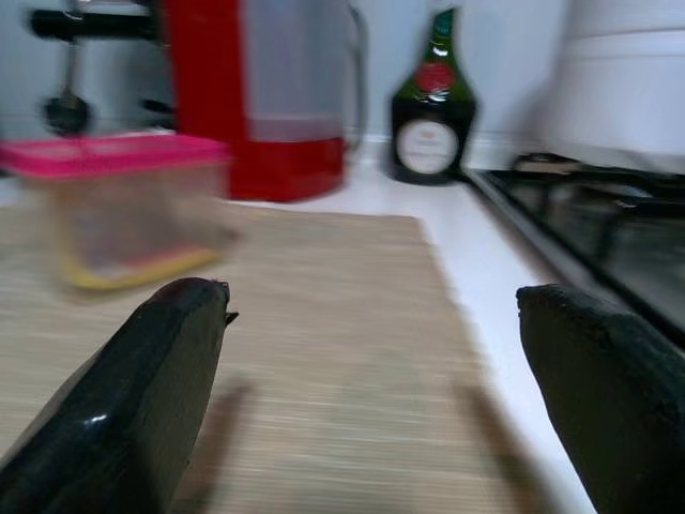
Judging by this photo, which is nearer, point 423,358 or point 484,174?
point 423,358

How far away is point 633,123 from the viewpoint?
323 millimetres

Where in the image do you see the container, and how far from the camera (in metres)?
(123, 205), 0.198 metres

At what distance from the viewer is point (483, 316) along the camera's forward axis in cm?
19.8

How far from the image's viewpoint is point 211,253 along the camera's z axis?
244mm

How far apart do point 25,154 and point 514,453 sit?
0.21 meters

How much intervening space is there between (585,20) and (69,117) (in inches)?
18.55

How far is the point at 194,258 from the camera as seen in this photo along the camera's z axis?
23.4 cm

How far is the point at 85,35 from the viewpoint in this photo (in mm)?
436

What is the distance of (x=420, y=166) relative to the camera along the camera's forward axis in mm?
466

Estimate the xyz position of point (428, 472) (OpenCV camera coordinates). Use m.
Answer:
(0.022, 0.056, 0.111)

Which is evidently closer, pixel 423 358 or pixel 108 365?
pixel 108 365

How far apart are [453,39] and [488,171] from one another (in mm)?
147

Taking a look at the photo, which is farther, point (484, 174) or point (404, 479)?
point (484, 174)

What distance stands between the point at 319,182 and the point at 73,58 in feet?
0.89

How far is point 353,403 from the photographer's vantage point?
0.14 meters

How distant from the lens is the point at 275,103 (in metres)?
0.36

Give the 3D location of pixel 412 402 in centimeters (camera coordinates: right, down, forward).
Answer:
(2.2, 4.7, 13.7)
